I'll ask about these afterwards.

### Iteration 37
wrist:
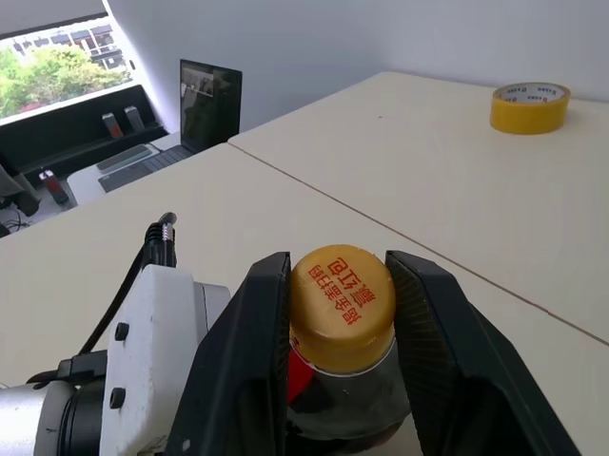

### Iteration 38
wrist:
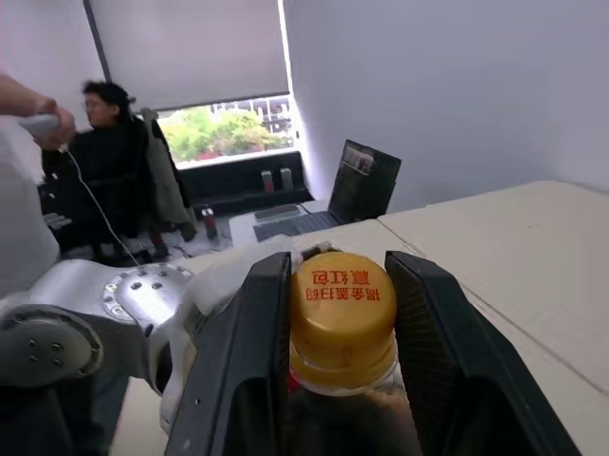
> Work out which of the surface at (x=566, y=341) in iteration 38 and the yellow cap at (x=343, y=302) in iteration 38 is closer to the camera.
The yellow cap at (x=343, y=302) in iteration 38
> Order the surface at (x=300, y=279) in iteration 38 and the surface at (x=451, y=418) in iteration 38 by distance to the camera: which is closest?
The surface at (x=451, y=418) in iteration 38

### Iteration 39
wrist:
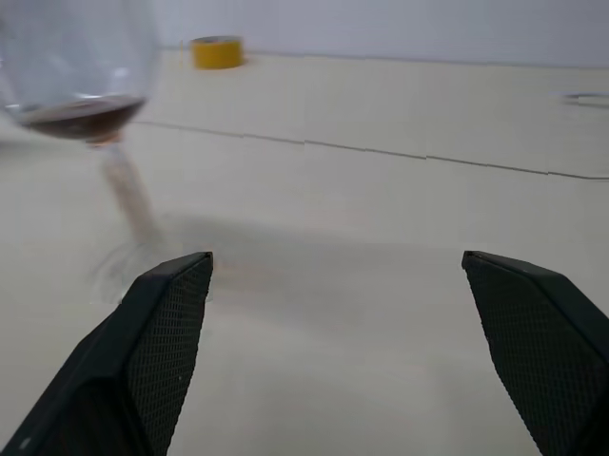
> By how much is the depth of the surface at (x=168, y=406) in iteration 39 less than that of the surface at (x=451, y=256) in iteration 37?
0.254 meters
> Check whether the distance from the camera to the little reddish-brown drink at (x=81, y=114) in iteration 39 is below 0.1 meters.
No
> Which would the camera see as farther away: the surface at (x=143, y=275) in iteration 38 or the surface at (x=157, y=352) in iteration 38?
The surface at (x=143, y=275) in iteration 38
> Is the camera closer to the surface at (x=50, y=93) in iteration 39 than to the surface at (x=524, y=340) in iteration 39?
No
